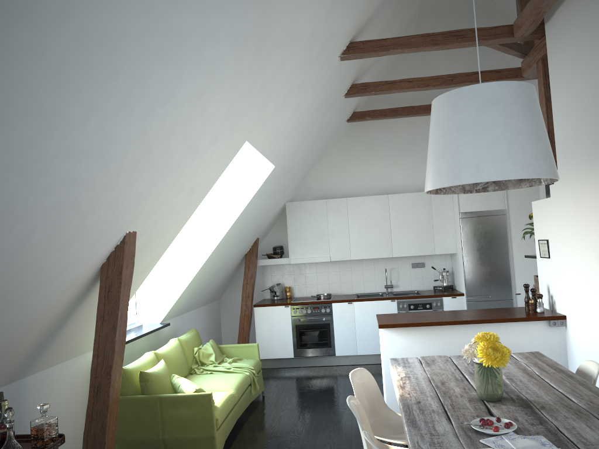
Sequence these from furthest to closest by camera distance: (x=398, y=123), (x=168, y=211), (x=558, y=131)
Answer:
(x=398, y=123)
(x=558, y=131)
(x=168, y=211)

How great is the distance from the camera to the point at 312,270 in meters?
8.04

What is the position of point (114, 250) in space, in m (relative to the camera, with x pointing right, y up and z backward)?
(-1.18, -0.17, -3.32)

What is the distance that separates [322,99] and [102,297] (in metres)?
3.23

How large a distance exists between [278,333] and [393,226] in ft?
7.36

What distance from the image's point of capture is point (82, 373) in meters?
4.13

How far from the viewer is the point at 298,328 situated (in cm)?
729

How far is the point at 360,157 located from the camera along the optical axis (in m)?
8.02

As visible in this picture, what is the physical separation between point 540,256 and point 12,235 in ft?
15.5

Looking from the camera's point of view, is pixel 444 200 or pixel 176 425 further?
pixel 444 200

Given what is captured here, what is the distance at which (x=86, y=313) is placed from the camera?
144 inches

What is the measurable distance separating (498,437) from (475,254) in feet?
16.3

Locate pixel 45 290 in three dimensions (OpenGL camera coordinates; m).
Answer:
(-1.41, -0.37, -2.88)

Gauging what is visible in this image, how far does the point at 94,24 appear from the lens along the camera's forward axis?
187 centimetres

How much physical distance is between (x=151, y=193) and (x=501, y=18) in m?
5.88

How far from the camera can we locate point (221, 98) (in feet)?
10.7

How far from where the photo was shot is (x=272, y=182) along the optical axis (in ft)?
19.8

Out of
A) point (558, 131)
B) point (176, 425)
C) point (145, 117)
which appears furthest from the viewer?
point (558, 131)

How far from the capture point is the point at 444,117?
8.98ft

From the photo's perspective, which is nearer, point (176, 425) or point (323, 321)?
point (176, 425)

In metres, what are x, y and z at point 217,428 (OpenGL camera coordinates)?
(-0.64, -1.59, -4.05)

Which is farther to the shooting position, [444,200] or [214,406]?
[444,200]

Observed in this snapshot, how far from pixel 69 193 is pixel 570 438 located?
8.25 feet
